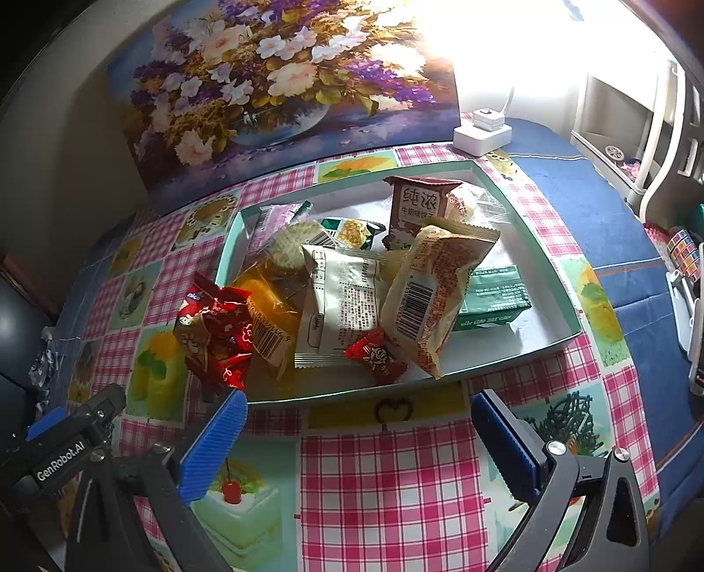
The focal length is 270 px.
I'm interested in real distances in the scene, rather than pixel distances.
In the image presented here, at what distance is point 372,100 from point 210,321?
36.8 cm

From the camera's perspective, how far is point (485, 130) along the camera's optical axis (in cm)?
30.3

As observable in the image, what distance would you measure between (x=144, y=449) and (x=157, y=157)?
485mm

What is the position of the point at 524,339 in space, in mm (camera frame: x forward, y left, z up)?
(192, -140, -24)

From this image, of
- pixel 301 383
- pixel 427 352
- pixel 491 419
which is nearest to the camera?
pixel 491 419

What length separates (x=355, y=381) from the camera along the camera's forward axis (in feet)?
0.685

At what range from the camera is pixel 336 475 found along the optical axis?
17.8cm

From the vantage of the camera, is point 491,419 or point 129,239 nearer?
point 491,419

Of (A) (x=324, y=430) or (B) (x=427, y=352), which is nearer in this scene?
(B) (x=427, y=352)

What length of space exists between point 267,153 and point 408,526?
505mm

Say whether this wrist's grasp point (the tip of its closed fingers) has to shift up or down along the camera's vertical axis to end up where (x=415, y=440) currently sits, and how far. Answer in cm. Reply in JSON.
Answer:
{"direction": "down", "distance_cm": 6.0}

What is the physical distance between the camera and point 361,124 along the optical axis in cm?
33.9

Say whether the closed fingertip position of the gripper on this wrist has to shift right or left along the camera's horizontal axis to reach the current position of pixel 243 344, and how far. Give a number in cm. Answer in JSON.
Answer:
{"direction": "left", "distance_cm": 8.0}

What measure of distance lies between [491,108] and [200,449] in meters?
0.628

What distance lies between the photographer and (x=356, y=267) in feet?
0.666

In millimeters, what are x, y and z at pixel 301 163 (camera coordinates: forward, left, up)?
(392, 90, 240)

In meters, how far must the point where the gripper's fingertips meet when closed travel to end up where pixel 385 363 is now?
0.056

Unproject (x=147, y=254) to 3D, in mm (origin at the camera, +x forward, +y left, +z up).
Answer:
(383, 387, 103)

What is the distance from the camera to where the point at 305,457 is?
0.619ft

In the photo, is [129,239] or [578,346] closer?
[578,346]

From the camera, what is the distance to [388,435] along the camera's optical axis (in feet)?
0.613

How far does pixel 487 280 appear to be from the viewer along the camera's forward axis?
0.185m

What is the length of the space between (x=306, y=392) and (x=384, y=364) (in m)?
0.074

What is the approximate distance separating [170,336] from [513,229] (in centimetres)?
40.0

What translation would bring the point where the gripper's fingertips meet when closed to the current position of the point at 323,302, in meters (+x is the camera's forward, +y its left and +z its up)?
(0.055, 0.024, 0.041)

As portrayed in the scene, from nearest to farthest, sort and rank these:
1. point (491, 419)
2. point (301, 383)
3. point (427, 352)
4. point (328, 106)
point (491, 419) → point (427, 352) → point (301, 383) → point (328, 106)

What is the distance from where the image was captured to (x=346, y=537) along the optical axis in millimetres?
151
